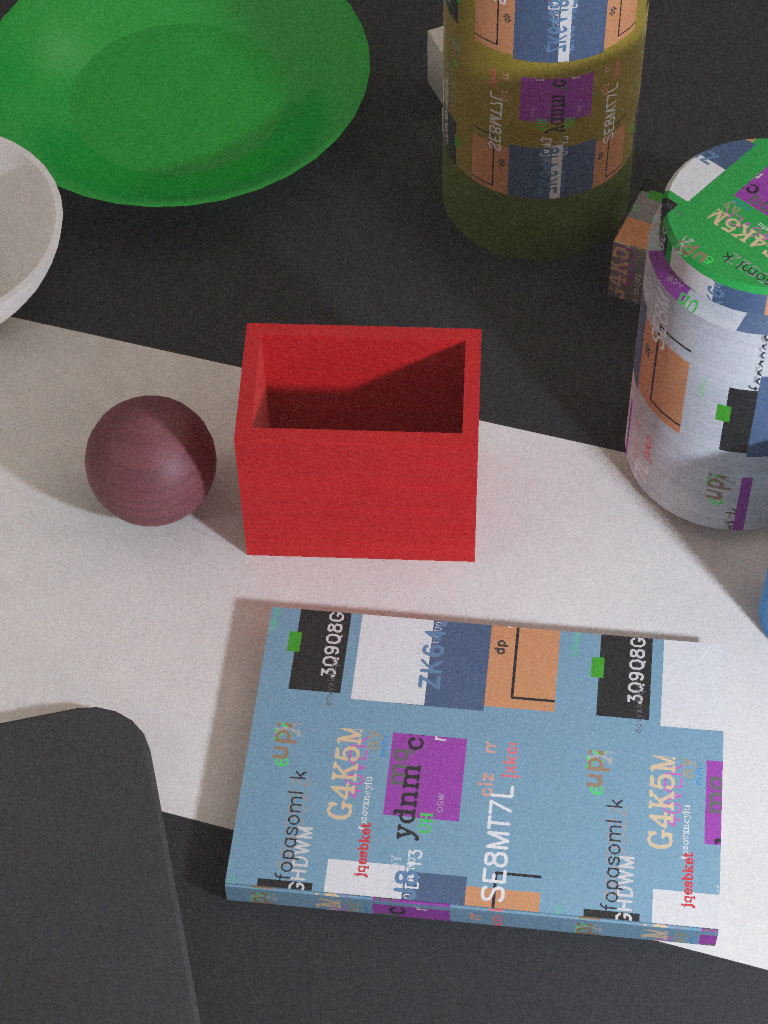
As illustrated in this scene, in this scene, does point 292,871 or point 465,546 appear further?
point 465,546

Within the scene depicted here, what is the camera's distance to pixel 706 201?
32.86 inches

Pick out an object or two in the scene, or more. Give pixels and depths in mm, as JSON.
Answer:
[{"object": "book", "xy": [485, 776], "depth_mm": 846}, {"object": "plate", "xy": [178, 92], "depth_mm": 1085}]

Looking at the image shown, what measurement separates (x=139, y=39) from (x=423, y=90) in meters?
0.146

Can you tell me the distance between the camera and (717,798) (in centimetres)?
83.8

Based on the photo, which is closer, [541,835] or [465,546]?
[541,835]

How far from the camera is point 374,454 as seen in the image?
86.5 centimetres

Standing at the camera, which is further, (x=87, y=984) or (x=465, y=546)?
(x=465, y=546)

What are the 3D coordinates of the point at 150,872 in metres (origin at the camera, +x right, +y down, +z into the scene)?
(-0.087, 0.135, 0.826)

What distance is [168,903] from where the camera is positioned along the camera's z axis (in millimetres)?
819

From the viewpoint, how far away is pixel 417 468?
870mm

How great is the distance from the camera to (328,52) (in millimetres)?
1084

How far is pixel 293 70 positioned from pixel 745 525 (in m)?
0.342

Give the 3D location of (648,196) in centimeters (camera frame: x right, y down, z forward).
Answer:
(11.9, -14.2, 99.3)

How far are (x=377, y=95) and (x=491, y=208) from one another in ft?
0.395

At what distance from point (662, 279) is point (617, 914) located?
238 mm

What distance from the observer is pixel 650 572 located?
3.003ft

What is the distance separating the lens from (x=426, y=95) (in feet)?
3.565
